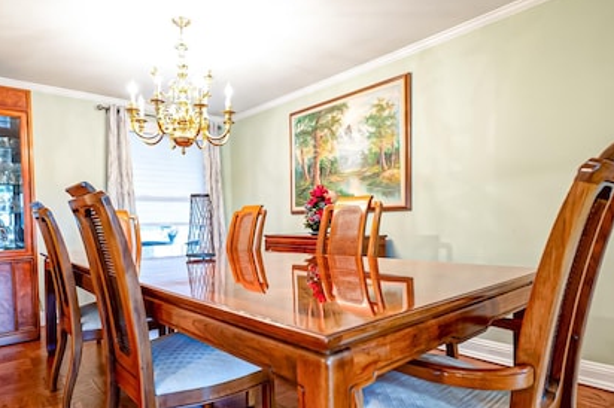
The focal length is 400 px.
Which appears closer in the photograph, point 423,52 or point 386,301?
point 386,301

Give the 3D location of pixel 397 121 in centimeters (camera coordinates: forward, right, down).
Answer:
(333, 69, -64)

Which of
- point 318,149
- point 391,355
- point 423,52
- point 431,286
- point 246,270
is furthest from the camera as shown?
point 318,149

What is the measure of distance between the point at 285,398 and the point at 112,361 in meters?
1.07

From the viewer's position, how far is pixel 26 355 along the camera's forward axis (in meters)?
2.62

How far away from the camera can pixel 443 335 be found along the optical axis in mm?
1012

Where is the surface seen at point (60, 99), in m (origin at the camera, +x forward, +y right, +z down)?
(3.68, -2.42, -1.02)

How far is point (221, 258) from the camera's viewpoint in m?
2.19

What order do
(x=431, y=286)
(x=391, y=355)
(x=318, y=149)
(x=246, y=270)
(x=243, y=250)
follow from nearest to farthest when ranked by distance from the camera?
(x=391, y=355)
(x=431, y=286)
(x=246, y=270)
(x=243, y=250)
(x=318, y=149)

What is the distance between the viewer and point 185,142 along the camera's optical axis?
2.61 metres

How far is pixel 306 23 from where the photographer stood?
2.78 metres

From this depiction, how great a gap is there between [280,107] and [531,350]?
3862 millimetres

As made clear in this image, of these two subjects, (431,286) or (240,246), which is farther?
(240,246)

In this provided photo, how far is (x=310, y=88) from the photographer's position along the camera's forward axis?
4.06 metres

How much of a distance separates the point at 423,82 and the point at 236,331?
2.79 meters

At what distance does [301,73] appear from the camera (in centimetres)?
371

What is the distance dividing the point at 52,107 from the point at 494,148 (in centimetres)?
381

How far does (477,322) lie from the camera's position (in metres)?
1.14

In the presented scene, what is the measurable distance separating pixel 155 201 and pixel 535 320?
416 centimetres

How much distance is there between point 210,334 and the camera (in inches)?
39.2

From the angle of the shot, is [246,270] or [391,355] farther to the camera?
[246,270]

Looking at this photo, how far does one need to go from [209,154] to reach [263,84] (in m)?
1.23

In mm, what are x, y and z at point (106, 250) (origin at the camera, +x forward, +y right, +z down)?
(1189, -646, 152)
